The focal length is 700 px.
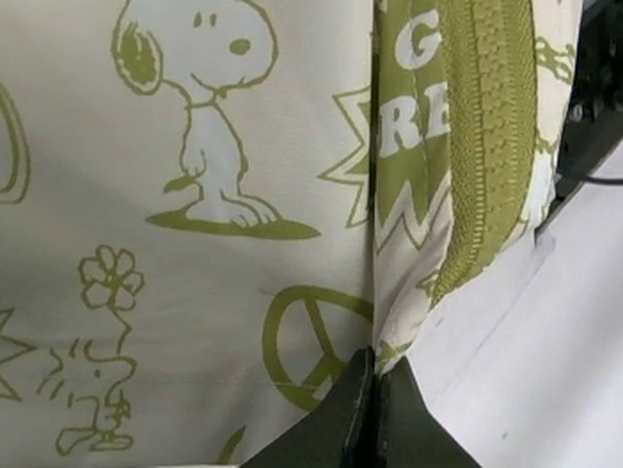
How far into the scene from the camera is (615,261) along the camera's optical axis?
50.8cm

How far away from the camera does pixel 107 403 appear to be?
0.18m

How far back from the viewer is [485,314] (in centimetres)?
37.5

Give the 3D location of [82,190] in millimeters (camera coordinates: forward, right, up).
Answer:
(165, -51, 9)

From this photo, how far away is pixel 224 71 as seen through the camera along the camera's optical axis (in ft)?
0.53

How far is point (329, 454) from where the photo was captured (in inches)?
3.47

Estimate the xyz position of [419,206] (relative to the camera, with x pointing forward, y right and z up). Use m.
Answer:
(0.136, 0.021, 0.005)

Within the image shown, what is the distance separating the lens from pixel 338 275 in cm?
15.2

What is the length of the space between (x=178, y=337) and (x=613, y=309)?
43.5cm

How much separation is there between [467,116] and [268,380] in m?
0.08

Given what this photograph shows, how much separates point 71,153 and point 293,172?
0.05 meters

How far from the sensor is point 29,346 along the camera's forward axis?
171mm

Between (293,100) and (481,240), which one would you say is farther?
(293,100)

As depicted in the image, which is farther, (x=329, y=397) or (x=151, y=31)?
(x=151, y=31)

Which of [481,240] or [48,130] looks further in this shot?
[48,130]

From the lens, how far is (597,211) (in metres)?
0.47

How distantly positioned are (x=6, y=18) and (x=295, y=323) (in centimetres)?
8.7
